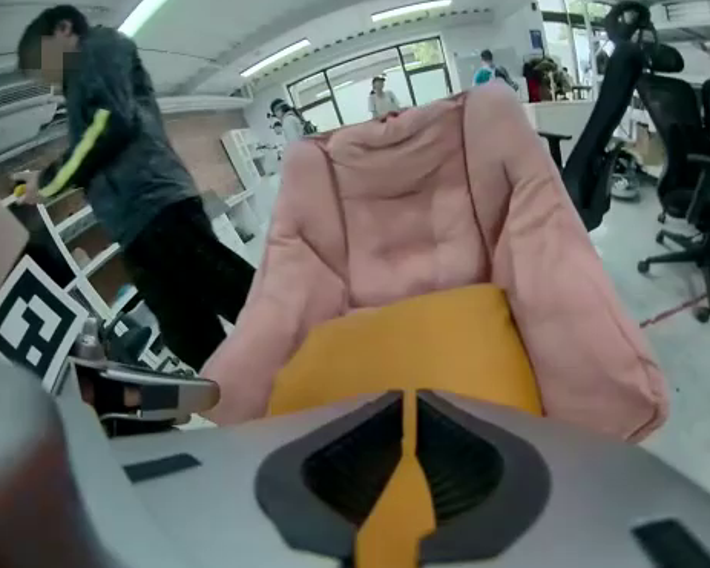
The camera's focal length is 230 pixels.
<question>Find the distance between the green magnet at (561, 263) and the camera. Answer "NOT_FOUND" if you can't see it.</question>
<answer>NOT_FOUND</answer>
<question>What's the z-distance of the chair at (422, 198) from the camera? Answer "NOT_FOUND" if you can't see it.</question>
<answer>~20.5in</answer>
